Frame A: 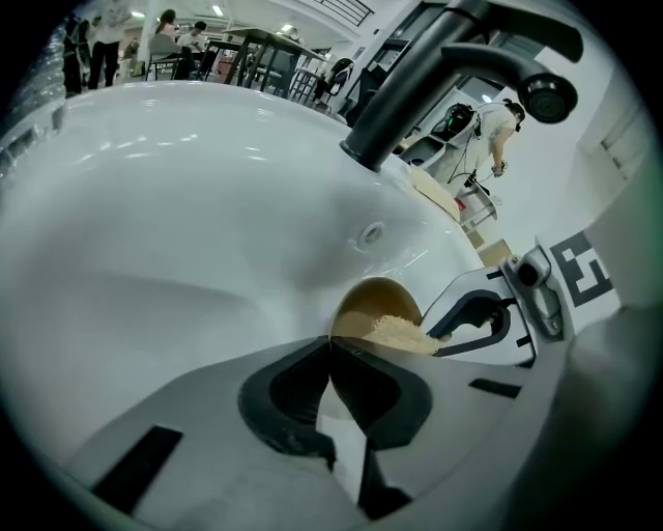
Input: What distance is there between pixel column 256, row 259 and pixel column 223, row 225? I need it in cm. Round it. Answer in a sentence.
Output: Pixel column 256, row 259 and pixel column 223, row 225 sit about 3 centimeters from each other.
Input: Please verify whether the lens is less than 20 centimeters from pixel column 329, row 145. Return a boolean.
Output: True
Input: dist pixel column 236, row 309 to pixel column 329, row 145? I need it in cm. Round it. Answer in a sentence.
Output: The real-world distance between pixel column 236, row 309 and pixel column 329, row 145 is approximately 14 centimeters.
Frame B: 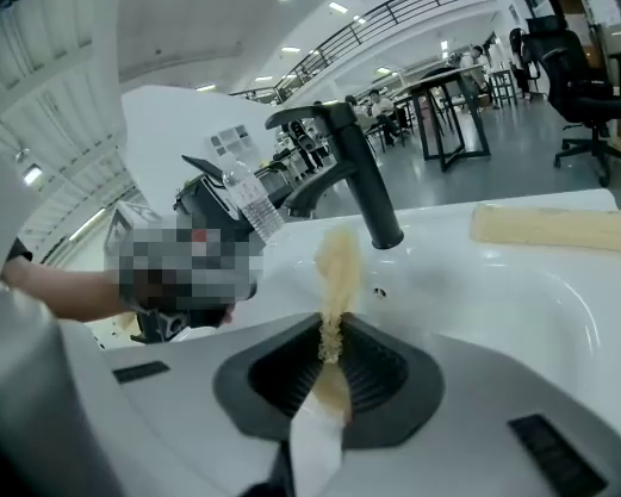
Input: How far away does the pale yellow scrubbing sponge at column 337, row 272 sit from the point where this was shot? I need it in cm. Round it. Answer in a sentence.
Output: The camera sees the pale yellow scrubbing sponge at column 337, row 272 at a depth of 12 centimeters.
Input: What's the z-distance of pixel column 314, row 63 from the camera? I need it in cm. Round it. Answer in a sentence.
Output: The distance between the lens and pixel column 314, row 63 is 377 centimeters.
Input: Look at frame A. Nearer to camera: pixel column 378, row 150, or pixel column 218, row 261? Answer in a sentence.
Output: Of pixel column 378, row 150 and pixel column 218, row 261, nearest the camera position is pixel column 218, row 261.
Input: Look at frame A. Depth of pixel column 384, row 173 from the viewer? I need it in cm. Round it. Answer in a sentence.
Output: Along the camera's viewing axis, pixel column 384, row 173 is 14 centimeters out.
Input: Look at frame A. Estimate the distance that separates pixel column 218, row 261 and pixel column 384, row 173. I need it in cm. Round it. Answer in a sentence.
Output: Going straight from pixel column 218, row 261 to pixel column 384, row 173 covers 16 centimeters.
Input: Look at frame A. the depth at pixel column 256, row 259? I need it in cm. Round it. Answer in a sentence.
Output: As far as I can tell, pixel column 256, row 259 is 10 centimeters from the camera.
